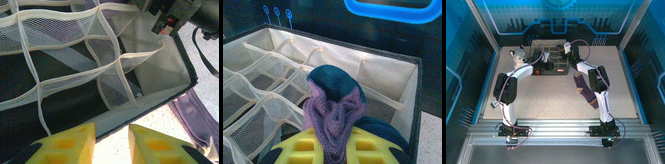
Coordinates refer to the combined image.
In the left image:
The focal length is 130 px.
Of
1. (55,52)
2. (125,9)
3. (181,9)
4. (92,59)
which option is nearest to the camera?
(181,9)

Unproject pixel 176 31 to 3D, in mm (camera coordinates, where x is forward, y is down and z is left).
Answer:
(125, -48, -63)

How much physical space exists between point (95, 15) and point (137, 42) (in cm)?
8.5

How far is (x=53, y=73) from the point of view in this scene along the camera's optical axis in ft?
0.62

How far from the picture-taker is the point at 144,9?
14.0 cm

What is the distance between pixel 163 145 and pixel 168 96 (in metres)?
0.08

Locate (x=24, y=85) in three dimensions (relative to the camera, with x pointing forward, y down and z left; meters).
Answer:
(0.171, 0.005, 0.110)

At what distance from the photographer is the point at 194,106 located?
0.28 metres

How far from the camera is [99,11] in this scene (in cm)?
14.2

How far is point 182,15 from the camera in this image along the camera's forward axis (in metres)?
0.11

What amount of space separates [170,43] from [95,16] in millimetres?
96

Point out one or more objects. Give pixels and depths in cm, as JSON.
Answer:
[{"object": "purple sock", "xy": [195, 118], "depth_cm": 27.6}]

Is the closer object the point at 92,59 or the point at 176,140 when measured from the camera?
the point at 176,140

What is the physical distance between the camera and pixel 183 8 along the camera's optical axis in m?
0.10

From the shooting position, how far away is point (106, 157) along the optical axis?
0.638 feet

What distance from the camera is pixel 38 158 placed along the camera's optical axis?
0.174 ft

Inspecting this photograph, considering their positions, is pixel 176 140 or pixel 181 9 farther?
pixel 181 9
